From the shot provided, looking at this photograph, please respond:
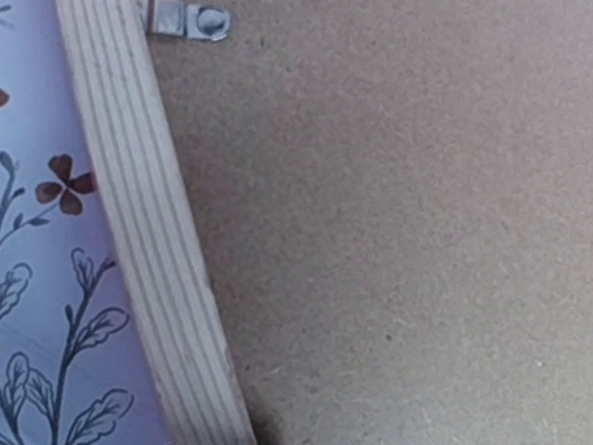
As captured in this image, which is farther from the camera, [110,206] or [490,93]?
[490,93]

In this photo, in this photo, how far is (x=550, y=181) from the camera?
130mm

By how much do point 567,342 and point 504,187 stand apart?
48 millimetres

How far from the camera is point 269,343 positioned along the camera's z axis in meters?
0.105

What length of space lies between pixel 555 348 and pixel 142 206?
11.2 centimetres

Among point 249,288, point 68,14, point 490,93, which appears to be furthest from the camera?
point 490,93

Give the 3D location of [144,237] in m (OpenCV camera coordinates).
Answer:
(-0.026, 0.003, 0.087)

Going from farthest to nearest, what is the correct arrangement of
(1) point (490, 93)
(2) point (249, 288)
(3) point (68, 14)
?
1. (1) point (490, 93)
2. (2) point (249, 288)
3. (3) point (68, 14)

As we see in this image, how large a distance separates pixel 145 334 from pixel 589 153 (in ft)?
0.416

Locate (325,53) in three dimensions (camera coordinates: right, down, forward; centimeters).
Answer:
(0.7, -3.7, 11.2)

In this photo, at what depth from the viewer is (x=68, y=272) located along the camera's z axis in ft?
0.318

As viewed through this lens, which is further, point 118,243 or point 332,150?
point 332,150

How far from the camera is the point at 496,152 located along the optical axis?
124 millimetres

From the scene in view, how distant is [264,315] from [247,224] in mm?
19

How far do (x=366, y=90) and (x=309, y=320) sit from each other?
51 millimetres

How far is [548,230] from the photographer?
0.129 metres

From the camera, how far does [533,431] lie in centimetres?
12.7

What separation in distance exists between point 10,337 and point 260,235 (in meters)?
0.055

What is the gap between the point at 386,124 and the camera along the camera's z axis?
0.378 feet

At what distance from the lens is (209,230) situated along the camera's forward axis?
0.335 ft

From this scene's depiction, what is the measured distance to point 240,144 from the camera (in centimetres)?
10.5

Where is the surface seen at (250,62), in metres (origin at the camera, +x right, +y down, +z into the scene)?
(-0.009, -0.033, 0.106)
